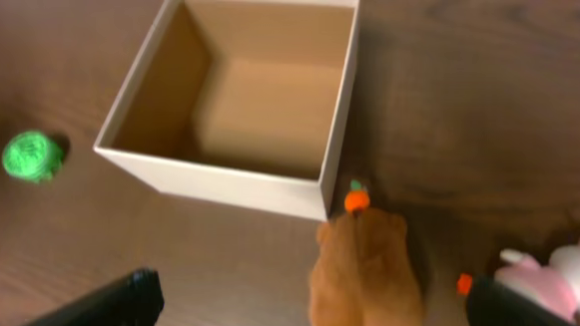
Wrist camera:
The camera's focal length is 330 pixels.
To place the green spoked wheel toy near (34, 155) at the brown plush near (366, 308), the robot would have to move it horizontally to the right in the image.
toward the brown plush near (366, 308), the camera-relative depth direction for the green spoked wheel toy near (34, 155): closer
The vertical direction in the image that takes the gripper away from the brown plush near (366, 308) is up.
